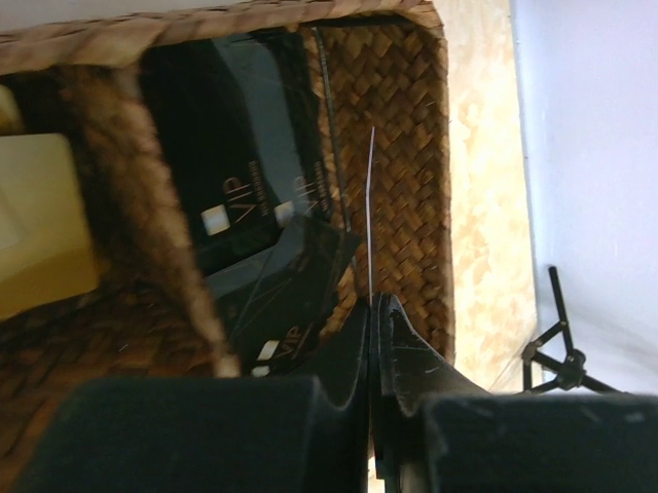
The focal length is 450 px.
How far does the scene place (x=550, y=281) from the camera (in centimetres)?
48.4

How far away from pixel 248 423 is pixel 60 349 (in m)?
0.154

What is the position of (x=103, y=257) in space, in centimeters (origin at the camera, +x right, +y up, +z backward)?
(-8.5, -0.4, -17.8)

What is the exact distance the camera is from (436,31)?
14.9 centimetres

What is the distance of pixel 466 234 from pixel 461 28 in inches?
5.98

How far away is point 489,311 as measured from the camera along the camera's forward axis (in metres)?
0.418

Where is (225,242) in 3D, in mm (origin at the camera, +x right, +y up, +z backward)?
(-44, 2, -198)

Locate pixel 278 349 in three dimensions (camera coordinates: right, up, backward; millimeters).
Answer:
(-27, -56, -244)

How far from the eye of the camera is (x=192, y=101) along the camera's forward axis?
0.176m

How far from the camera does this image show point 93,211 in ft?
0.566

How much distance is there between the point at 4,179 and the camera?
13.9 centimetres

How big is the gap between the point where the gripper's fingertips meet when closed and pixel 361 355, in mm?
56

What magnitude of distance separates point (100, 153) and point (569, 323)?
49.7 cm

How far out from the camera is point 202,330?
13.2 centimetres

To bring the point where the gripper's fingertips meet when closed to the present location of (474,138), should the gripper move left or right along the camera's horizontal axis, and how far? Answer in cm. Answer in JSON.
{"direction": "right", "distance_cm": 9.0}

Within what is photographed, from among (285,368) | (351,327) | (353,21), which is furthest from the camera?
(285,368)

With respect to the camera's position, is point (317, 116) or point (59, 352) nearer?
point (59, 352)

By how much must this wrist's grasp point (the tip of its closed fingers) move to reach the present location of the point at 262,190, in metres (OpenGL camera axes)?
(-0.046, 0.044, -0.056)

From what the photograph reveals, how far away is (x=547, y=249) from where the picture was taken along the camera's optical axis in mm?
453

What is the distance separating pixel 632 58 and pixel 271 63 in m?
0.243

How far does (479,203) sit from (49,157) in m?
0.290

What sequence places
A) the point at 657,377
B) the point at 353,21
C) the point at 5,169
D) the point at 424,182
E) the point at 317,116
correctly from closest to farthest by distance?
1. the point at 5,169
2. the point at 353,21
3. the point at 424,182
4. the point at 317,116
5. the point at 657,377

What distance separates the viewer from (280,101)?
0.198m

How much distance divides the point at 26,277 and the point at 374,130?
5.59 inches

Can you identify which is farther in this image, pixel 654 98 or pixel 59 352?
pixel 654 98

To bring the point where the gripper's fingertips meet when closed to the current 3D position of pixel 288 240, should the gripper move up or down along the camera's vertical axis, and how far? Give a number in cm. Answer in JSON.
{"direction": "up", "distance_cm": 2.2}

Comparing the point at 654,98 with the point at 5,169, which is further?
the point at 654,98
